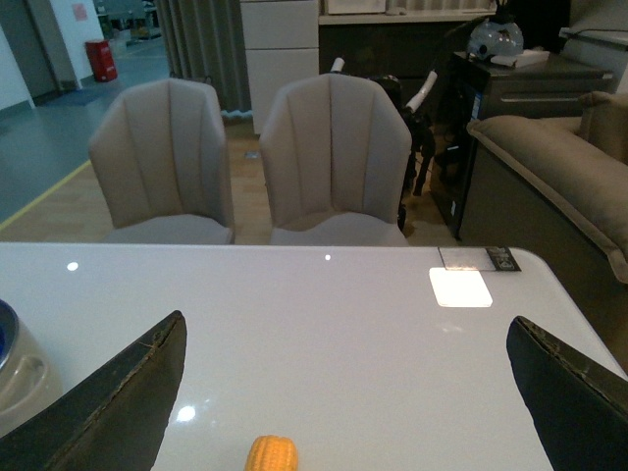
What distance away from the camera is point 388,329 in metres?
0.593

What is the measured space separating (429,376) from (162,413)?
19.35 inches

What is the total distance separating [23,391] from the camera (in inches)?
14.56

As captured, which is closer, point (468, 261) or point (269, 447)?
point (269, 447)

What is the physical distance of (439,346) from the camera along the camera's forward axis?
562mm

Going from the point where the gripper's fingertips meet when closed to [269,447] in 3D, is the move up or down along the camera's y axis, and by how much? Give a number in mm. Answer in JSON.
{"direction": "down", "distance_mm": 179}

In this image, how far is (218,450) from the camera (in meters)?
0.425

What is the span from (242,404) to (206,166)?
0.842 m

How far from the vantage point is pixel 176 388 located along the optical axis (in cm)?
9.3

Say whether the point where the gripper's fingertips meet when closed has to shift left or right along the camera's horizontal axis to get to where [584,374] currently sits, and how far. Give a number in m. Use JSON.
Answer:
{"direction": "right", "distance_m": 0.046}

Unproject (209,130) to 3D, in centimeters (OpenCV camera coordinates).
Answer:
(-30.0, -31.5, 111.6)

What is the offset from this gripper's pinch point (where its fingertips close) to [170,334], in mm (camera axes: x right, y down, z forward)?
(-41, -1, -11)

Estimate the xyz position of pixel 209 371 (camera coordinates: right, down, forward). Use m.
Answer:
(-0.141, 0.177, 0.526)

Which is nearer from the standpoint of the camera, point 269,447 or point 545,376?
point 545,376

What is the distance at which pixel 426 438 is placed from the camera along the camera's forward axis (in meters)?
0.443

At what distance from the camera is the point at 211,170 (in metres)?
1.168

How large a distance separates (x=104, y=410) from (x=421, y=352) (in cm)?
53.7

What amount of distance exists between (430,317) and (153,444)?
57.6cm

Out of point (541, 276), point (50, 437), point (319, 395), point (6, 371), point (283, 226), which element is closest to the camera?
point (50, 437)

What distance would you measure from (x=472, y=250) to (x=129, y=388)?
2.513ft

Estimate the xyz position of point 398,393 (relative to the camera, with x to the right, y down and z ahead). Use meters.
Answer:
(0.107, 0.195, 0.494)

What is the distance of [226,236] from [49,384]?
847 millimetres

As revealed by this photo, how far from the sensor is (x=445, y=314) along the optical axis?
618mm

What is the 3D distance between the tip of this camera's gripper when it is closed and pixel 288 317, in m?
0.528

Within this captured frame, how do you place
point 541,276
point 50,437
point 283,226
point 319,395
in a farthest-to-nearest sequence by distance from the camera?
point 283,226 > point 541,276 > point 319,395 > point 50,437

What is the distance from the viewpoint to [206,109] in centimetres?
110.6

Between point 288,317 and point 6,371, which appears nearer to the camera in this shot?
point 6,371
